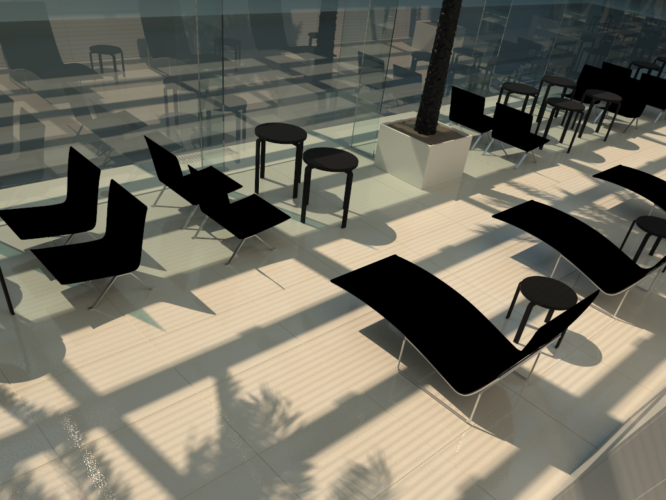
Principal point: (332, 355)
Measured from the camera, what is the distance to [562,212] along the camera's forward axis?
7.17m

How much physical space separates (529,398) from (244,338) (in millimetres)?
2654

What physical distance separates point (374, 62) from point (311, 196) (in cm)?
241

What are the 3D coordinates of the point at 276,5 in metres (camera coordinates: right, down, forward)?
(-0.71, -4.39, 7.12)

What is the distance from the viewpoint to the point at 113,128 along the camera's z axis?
6.56 meters

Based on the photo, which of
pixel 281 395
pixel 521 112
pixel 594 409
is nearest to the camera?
pixel 281 395

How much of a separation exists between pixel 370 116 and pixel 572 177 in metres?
3.57

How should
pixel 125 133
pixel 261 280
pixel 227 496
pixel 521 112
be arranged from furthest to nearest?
pixel 521 112 → pixel 125 133 → pixel 261 280 → pixel 227 496

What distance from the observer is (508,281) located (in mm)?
6621

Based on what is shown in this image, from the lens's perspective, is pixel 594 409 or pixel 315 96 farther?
pixel 315 96

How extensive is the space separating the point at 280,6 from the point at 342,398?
17.6 feet

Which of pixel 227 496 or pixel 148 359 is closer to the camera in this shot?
pixel 227 496

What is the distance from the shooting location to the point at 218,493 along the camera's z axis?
3.95 m

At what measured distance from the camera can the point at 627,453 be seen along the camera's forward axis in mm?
3118

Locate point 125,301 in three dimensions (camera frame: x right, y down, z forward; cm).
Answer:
(-201, -52, 550)

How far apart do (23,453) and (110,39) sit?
4.52m

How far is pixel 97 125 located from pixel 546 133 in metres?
7.66

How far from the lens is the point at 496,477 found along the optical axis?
4337 millimetres

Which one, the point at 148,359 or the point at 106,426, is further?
the point at 148,359

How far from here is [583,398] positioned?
516cm

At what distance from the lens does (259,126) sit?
7430mm

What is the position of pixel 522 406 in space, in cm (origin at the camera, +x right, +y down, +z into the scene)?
(167, 45, 499)

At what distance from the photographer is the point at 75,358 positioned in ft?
15.8
